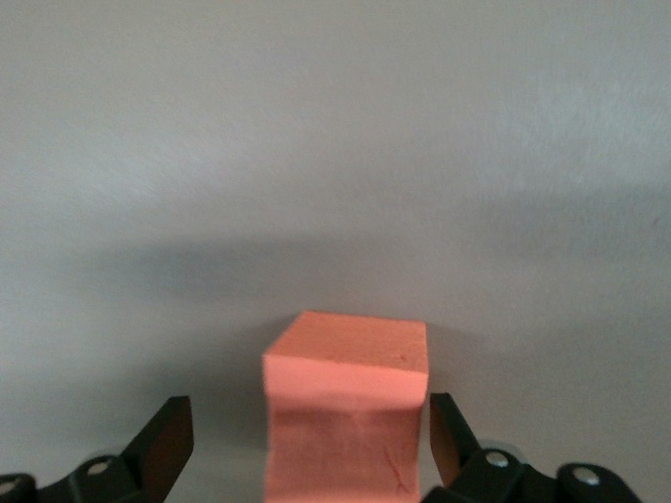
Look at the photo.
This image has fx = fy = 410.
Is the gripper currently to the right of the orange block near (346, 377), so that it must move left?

No

